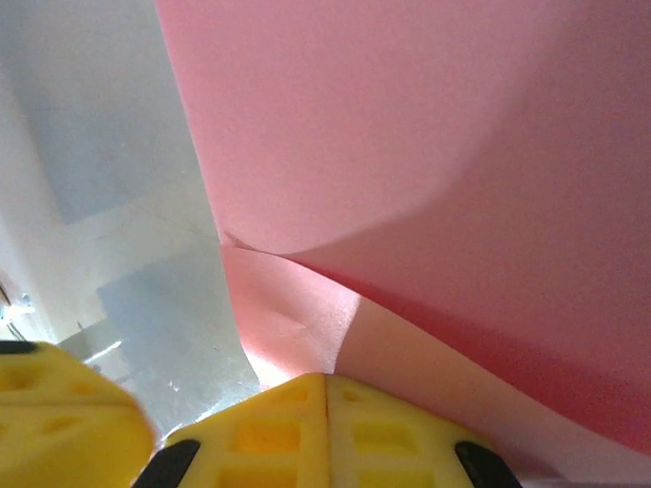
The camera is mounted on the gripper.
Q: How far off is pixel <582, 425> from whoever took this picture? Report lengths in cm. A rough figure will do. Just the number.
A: 6
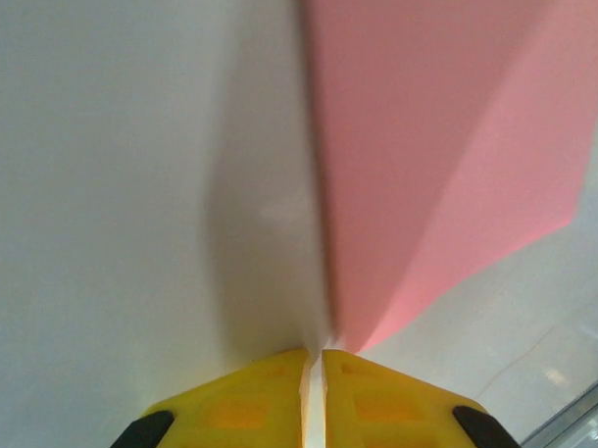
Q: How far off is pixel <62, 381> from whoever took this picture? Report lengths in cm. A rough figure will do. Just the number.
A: 6
